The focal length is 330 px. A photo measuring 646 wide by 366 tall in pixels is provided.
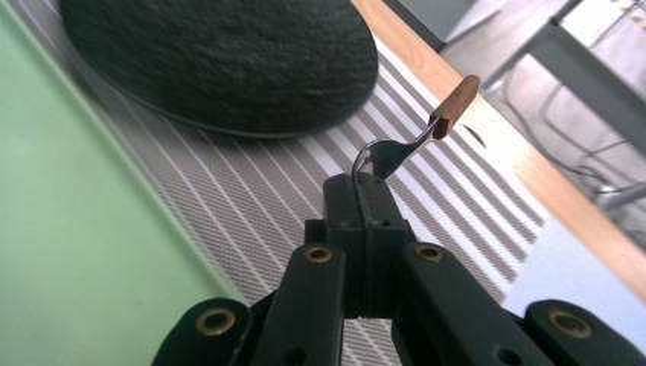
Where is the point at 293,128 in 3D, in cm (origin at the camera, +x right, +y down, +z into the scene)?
(-1.8, -3.2, 20.0)

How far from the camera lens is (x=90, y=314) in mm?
136

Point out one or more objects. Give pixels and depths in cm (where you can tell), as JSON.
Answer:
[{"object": "green tray", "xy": [78, 252], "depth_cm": 14.5}, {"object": "fork", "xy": [459, 104]}, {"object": "dark plate", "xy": [221, 63], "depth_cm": 21.9}, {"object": "striped mat", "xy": [305, 189], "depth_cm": 20.2}]

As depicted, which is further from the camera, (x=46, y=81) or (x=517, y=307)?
(x=517, y=307)

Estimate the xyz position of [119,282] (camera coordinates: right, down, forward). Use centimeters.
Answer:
(-8.9, 4.4, 14.4)

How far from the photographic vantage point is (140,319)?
0.462 ft

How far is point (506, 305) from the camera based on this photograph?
21.2cm

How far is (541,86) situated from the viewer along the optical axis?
6.112 ft

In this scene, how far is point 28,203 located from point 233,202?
0.297 ft

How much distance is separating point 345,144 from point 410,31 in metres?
0.190

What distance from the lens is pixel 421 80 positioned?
0.306 meters

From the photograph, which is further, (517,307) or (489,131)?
(489,131)

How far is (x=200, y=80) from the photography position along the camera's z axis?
0.667 feet

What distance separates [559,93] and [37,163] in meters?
2.361

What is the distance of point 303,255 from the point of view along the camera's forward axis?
7.4 centimetres

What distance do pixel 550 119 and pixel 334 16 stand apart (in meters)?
1.888

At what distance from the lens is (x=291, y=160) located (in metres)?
0.209

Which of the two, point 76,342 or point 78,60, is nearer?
point 76,342
